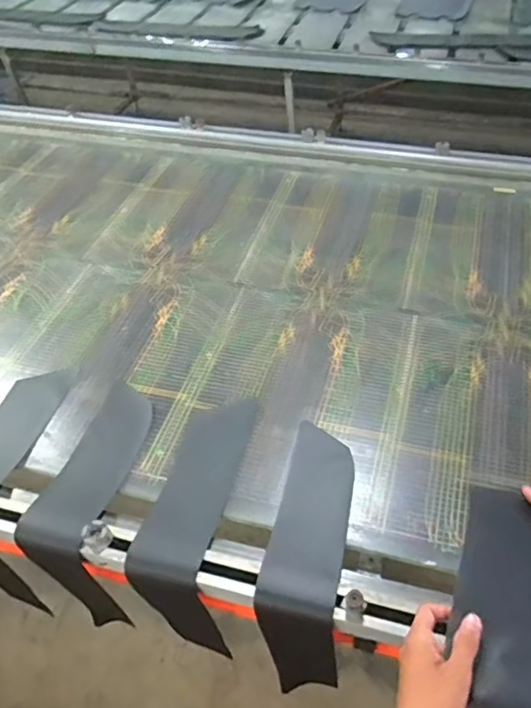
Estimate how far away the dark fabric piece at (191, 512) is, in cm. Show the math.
Edge pixels: (240, 400), (212, 651)
True size ≈ 45.6 cm
Size in pixels = √((240 − 212)² + (651 − 400)²) = 253 px
Focal length ≈ 540 px
Depth = focal length × true size / size in pixels = 540 × 45.6 / 253 = 97.3 cm
